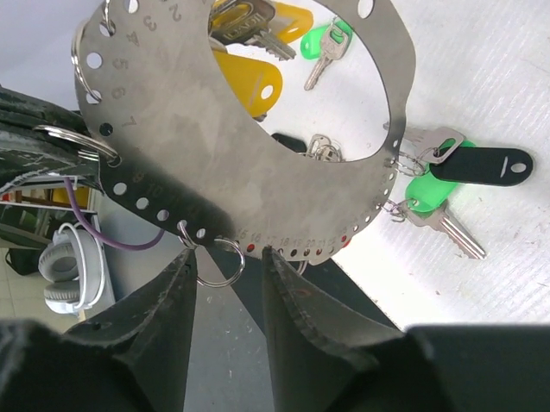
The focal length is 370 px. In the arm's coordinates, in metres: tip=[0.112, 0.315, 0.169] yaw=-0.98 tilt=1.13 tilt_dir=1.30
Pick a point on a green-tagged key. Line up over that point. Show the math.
Green-tagged key: at (428, 191)
Where the gripper would land: (424, 219)
Error right in the image ≈ 0.004 m
Error up in the image ≈ 0.018 m
Image right, in the arm's axes = (cos(yaw), sin(yaw)) = (cos(-0.98), sin(-0.98)) = (0.557, -0.830)
Image up, in the arm's axes = (-sin(yaw), cos(yaw)) = (0.830, 0.557)
Move = error right * image right + error up * image up = 0.004 * (0.557, -0.830) + 0.018 * (0.830, 0.557) = (0.017, 0.007) m
New position = tip + move = (0.112, 0.315) + (0.017, 0.007) = (0.129, 0.322) m
Length of the move = sqrt(0.017^2 + 0.007^2) = 0.018 m
Lined up to begin with (within 0.02 m)? 0.018 < 0.02, so yes
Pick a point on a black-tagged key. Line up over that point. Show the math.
Black-tagged key: at (499, 167)
Where the gripper would land: (424, 219)
Error right in the image ≈ 0.041 m
Error up in the image ≈ 0.034 m
Image right, in the arm's axes = (cos(yaw), sin(yaw)) = (cos(-0.98), sin(-0.98)) = (0.557, -0.830)
Image up, in the arm's axes = (-sin(yaw), cos(yaw)) = (0.830, 0.557)
Move = error right * image right + error up * image up = 0.041 * (0.557, -0.830) + 0.034 * (0.830, 0.557) = (0.051, -0.015) m
New position = tip + move = (0.112, 0.315) + (0.051, -0.015) = (0.163, 0.300) m
Length of the move = sqrt(0.051^2 + (-0.015)^2) = 0.053 m
Lined up to begin with (within 0.02 m)? 0.053 >= 0.02, so no
